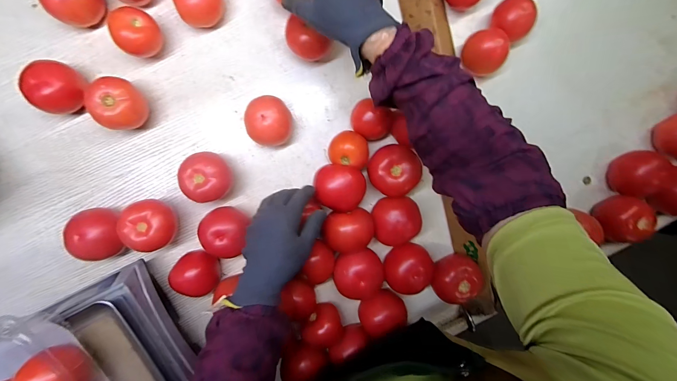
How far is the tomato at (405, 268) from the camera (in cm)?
47.6
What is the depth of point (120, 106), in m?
0.376
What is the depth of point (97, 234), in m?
0.396
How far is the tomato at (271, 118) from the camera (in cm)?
43.2
